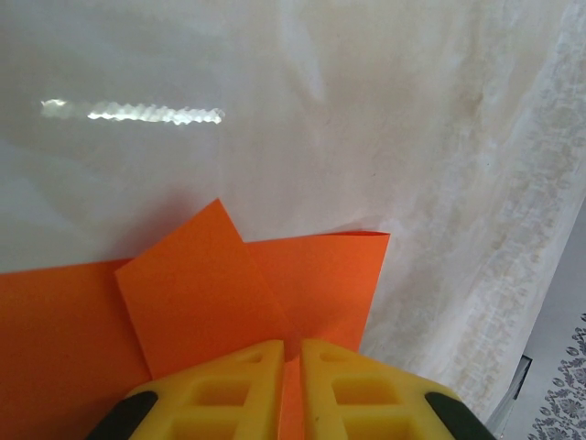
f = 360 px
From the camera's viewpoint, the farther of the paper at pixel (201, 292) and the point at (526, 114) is the point at (526, 114).
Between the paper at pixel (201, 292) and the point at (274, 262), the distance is 2 cm.
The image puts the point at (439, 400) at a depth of 6 cm.
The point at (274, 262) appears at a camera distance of 8 cm.
